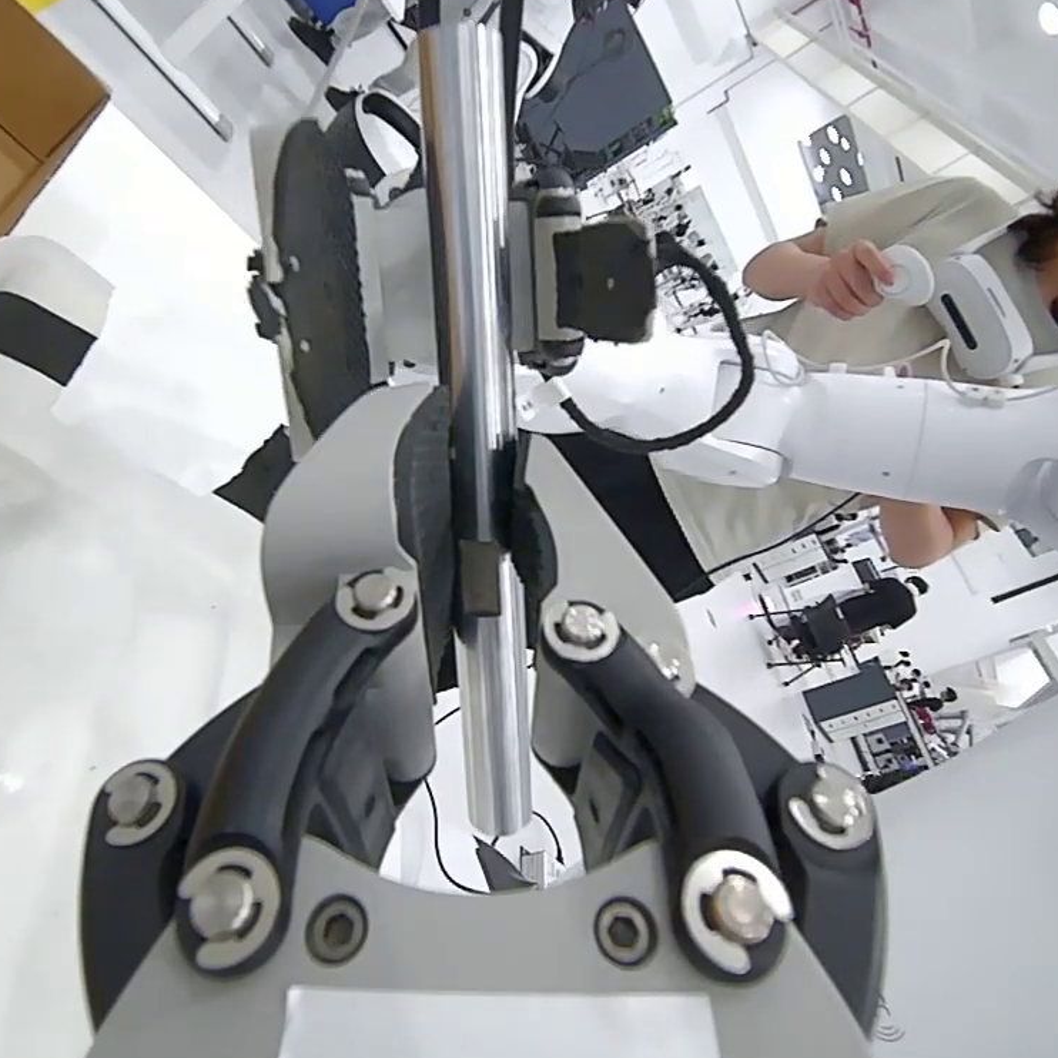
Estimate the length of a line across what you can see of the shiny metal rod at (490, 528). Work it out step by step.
Real size: about 15.2 cm
Endpoints: (458, 22), (510, 831)
Size in the image = sqrt((510 - 458)^2 + (831 - 22)^2) = 811 px
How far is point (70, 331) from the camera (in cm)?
27.0
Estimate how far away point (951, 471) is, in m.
0.480
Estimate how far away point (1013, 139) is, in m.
4.580
